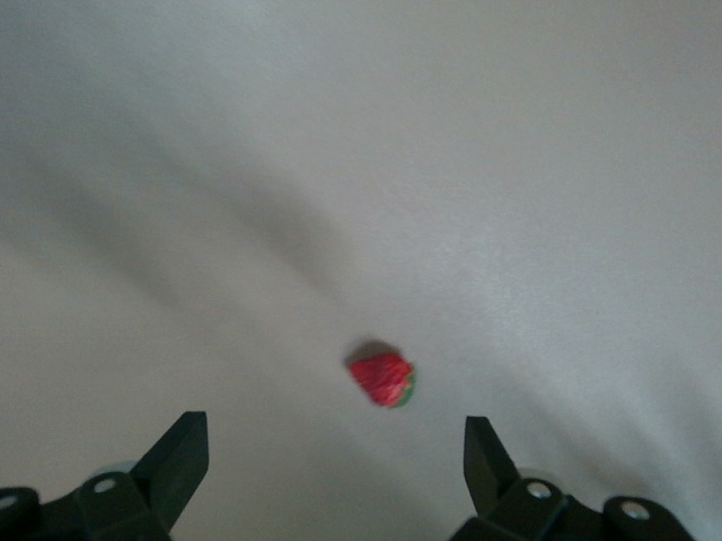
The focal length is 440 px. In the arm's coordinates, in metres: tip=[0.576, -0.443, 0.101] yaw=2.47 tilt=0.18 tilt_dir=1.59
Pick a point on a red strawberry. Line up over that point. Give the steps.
Red strawberry: pixel (387, 377)
Spot straight below the gripper: (328, 342)
Offset right in the picture ~ 0.035 m
Offset up in the picture ~ -0.021 m
Picture right, in the arm's axes = (cos(yaw), sin(yaw)) = (cos(2.47), sin(2.47)) = (-0.783, 0.622)
Picture up, in the arm's axes = (-sin(yaw), cos(yaw)) = (-0.622, -0.783)
Move = offset right * picture right + offset up * picture up = 0.035 * (-0.783, 0.622) + (-0.021) * (-0.622, -0.783) = (-0.014, 0.038) m
New position = tip + move = (0.576, -0.443) + (-0.014, 0.038) = (0.562, -0.405) m
Length of the move = sqrt((-0.014)**2 + 0.038**2) = 0.040 m
Lined up before moving (within 0.02 m)? 0.040 >= 0.02, so no
